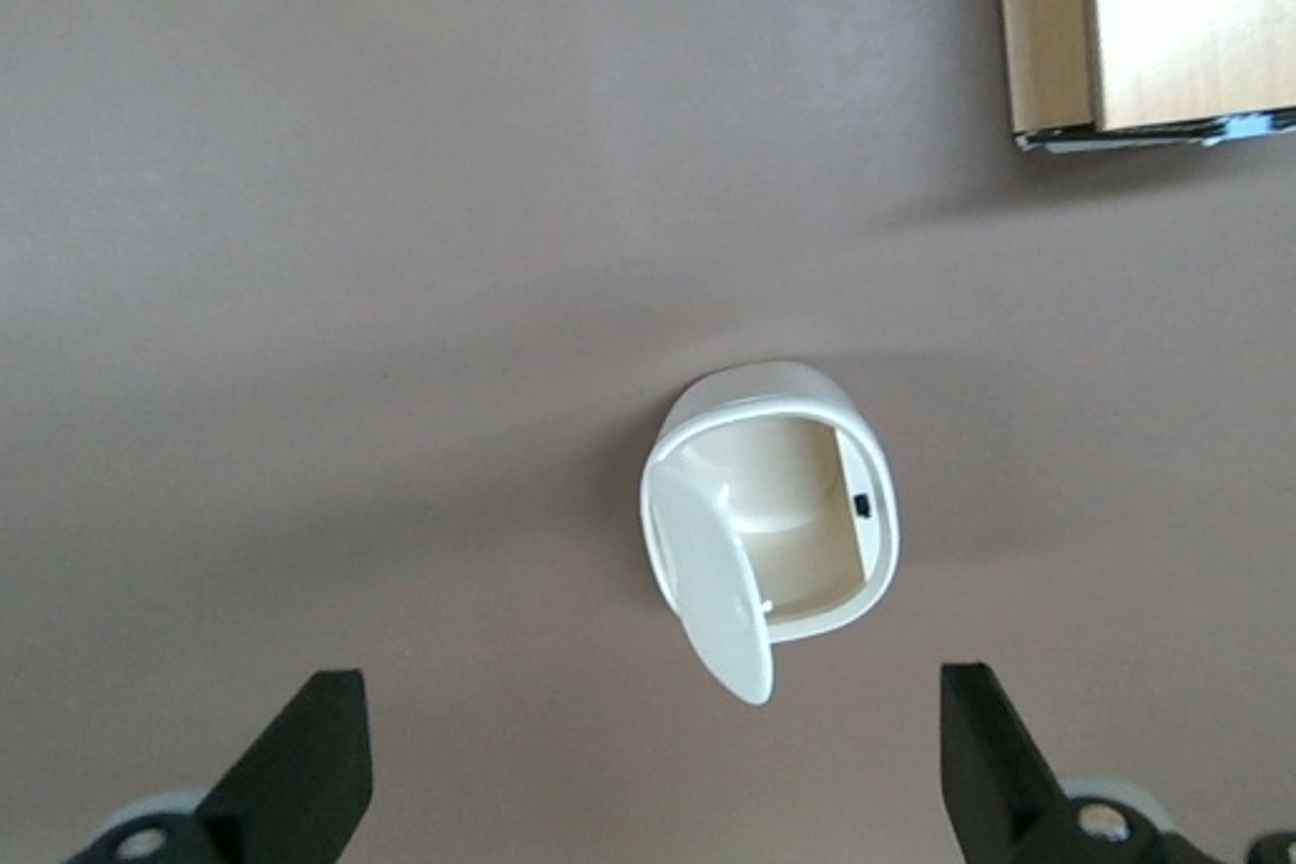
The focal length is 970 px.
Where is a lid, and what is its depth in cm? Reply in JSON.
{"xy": [709, 571], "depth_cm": 51.5}
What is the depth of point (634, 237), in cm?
62.1
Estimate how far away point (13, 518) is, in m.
0.663
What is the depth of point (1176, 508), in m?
0.646
